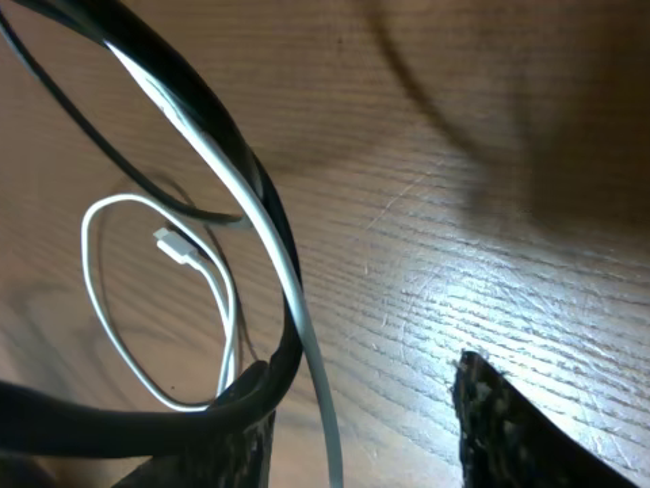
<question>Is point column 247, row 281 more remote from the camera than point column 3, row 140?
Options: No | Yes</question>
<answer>No</answer>
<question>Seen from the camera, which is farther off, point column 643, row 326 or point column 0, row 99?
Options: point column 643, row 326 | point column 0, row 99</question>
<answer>point column 0, row 99</answer>
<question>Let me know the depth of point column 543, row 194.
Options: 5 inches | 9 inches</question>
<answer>5 inches</answer>
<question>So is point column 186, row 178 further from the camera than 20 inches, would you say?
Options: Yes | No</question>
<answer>No</answer>
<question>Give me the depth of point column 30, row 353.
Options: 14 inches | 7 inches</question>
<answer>14 inches</answer>
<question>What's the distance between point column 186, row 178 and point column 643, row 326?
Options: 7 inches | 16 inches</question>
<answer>7 inches</answer>
